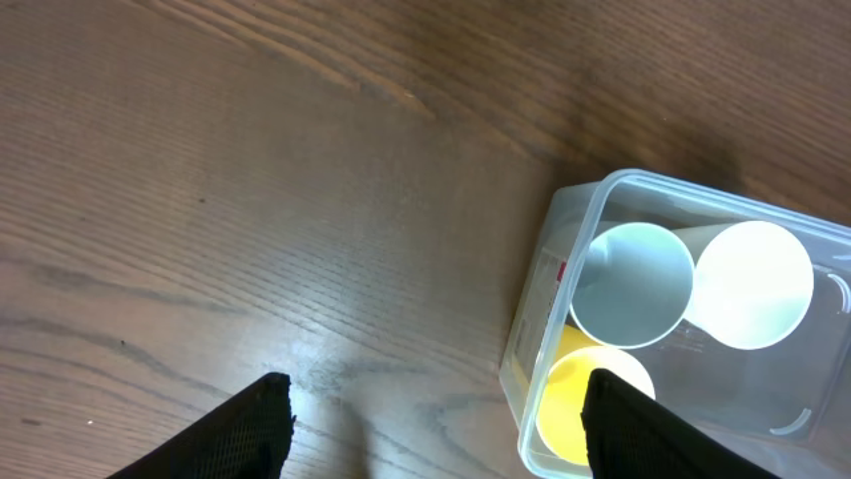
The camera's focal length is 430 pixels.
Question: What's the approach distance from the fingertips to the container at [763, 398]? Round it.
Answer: That'd be 20 cm.

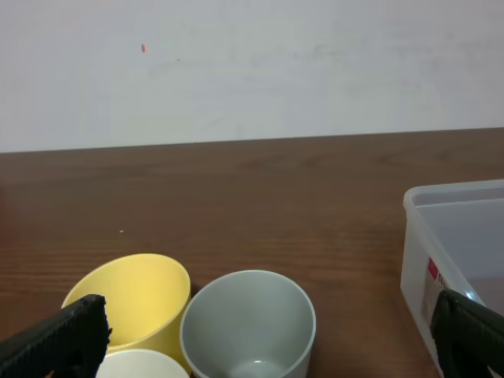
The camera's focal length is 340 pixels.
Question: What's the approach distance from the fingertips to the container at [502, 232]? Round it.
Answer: That'd be 17 cm.

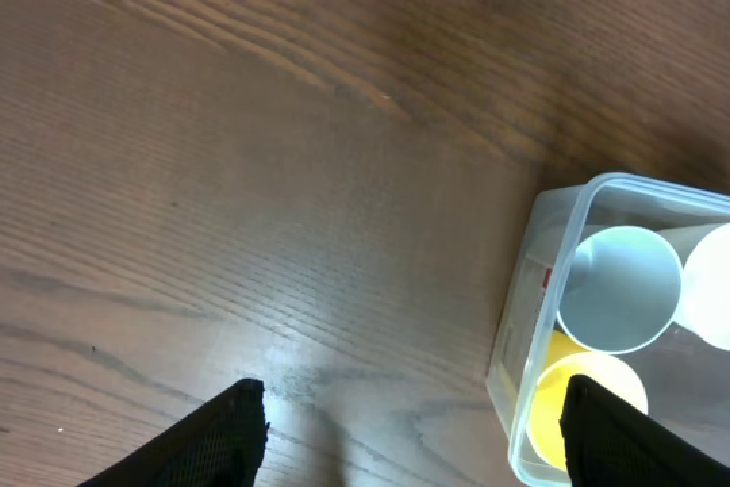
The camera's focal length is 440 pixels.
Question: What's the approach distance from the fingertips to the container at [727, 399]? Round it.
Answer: That'd be 20 cm.

